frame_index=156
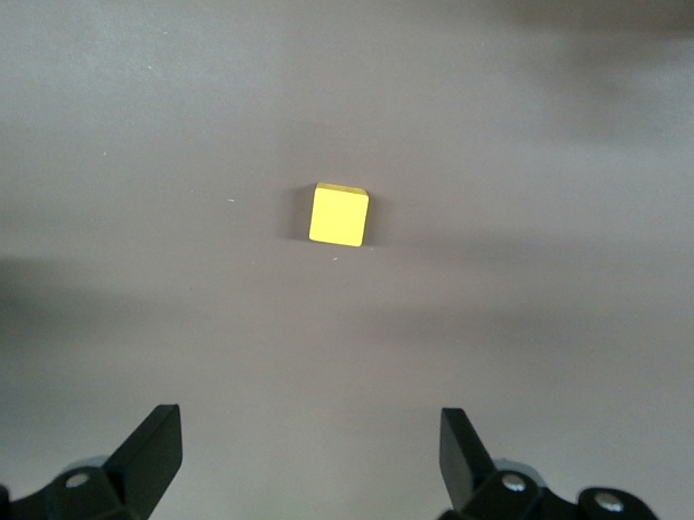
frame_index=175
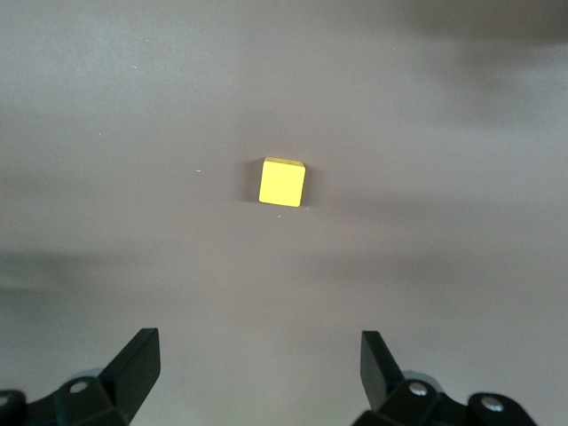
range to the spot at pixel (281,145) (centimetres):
44.1
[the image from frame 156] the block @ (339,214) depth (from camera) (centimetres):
40.7
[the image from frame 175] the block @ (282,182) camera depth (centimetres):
40.6
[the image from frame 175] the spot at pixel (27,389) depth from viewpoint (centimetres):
53.4
